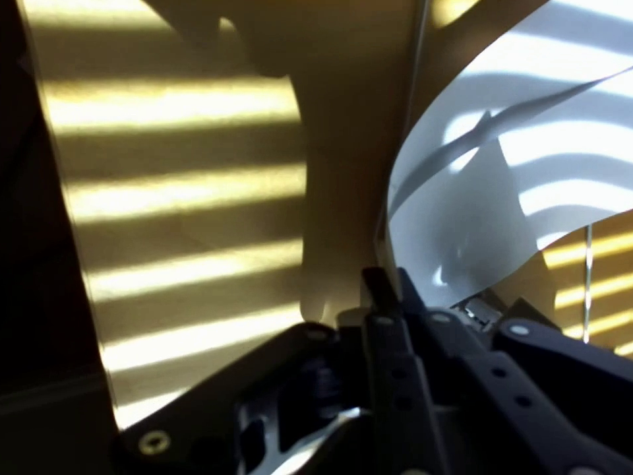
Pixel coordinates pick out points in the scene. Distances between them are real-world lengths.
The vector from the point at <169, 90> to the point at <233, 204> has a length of 45 mm.
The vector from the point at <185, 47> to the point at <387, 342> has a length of 103 mm.
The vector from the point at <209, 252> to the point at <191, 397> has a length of 85 mm.
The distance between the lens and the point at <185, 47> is 144 mm.
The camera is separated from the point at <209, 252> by 175 mm.
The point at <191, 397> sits 96 mm from the camera.
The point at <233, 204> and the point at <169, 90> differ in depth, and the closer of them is the point at <169, 90>.
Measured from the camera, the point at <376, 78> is 176 mm away.
